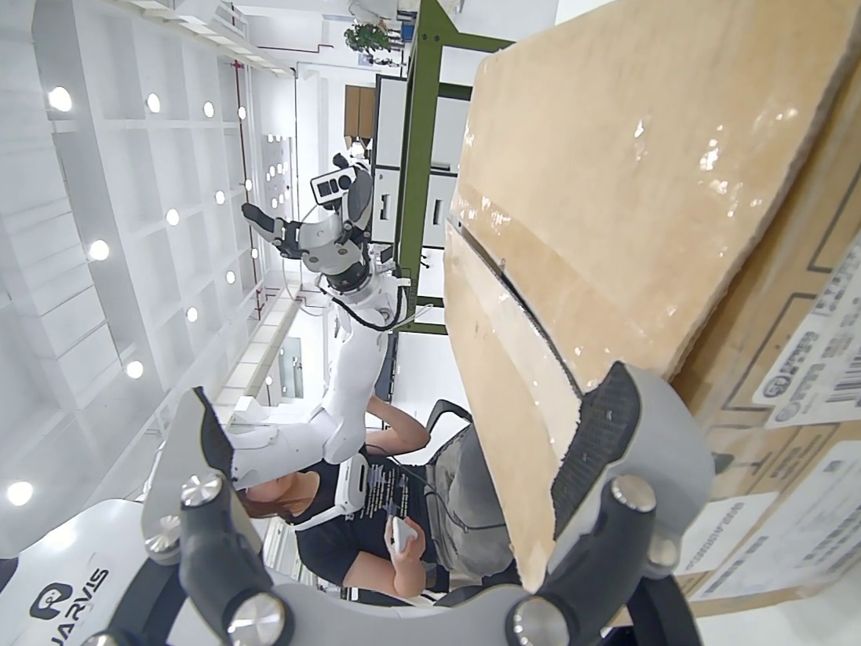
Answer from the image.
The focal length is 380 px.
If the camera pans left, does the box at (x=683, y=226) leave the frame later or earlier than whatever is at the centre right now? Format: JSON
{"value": "earlier"}
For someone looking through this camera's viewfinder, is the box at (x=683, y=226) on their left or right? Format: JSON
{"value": "right"}
